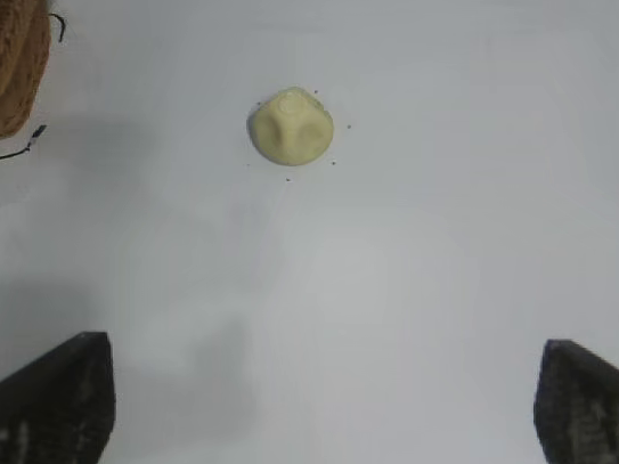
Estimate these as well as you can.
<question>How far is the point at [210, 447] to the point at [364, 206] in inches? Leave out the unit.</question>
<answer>7.6</answer>
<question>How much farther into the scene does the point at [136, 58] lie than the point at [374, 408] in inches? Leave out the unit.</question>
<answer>4.9</answer>
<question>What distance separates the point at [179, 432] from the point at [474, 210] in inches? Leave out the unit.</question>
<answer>9.9</answer>
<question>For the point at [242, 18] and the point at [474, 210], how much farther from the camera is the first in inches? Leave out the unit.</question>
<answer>3.4</answer>
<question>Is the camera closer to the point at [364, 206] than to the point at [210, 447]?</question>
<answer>No</answer>
